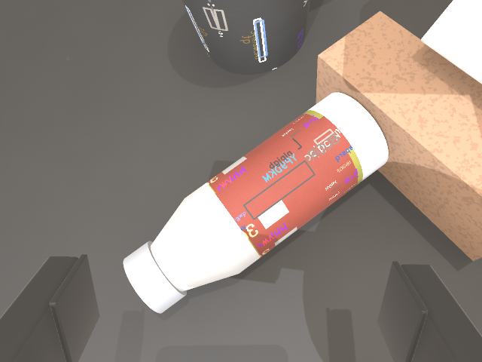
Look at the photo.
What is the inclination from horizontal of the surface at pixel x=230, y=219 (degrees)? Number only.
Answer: 18
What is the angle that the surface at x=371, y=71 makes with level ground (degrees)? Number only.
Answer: 0
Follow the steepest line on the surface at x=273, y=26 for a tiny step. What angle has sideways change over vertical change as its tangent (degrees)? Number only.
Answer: 4
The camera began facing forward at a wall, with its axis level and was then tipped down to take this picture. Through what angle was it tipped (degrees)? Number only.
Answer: 65
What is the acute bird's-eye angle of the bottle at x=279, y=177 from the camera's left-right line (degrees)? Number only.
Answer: 35
